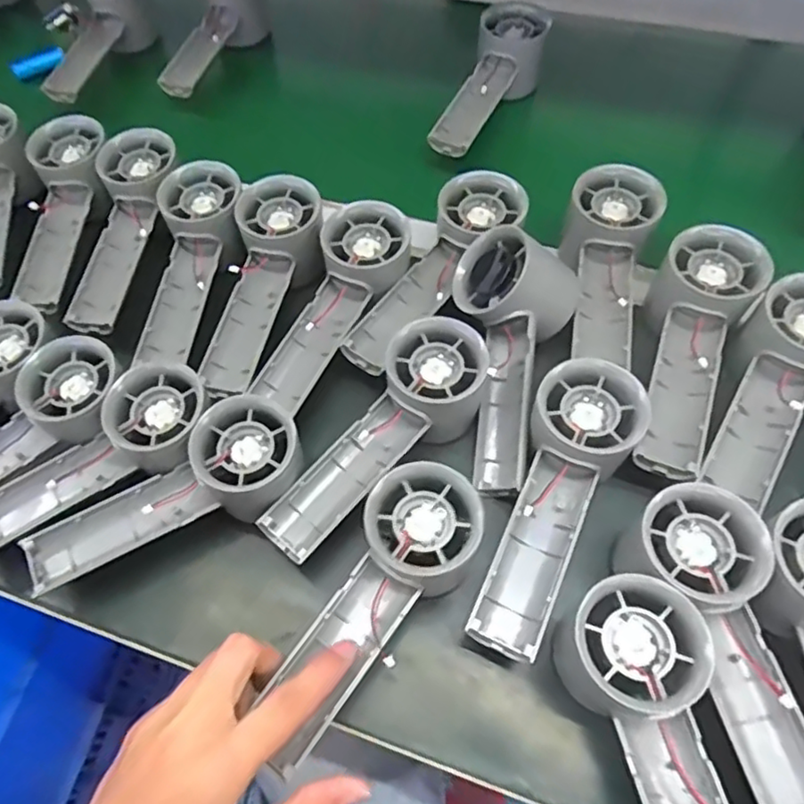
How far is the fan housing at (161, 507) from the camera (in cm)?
33.7
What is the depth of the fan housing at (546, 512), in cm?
32.5
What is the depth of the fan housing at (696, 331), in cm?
37.9
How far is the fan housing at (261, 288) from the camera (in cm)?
40.9
